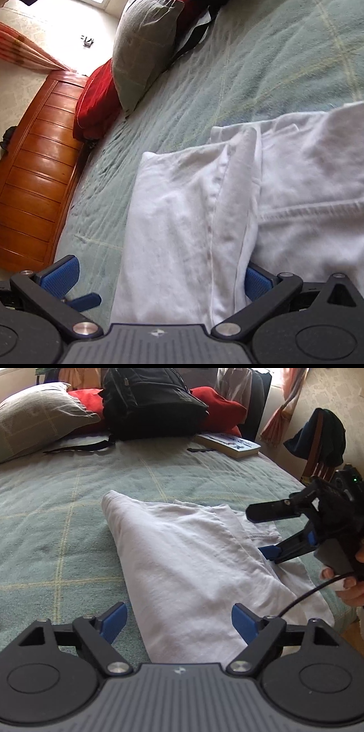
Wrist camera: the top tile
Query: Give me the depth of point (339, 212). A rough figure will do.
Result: 101 mm.
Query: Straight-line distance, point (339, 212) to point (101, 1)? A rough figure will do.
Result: 2936 mm.
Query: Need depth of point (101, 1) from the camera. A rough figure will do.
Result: 2012 mm.
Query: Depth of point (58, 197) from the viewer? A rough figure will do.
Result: 1320 mm.
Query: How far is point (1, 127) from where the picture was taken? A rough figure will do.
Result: 1286 mm.
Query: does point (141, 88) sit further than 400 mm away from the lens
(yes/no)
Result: Yes.
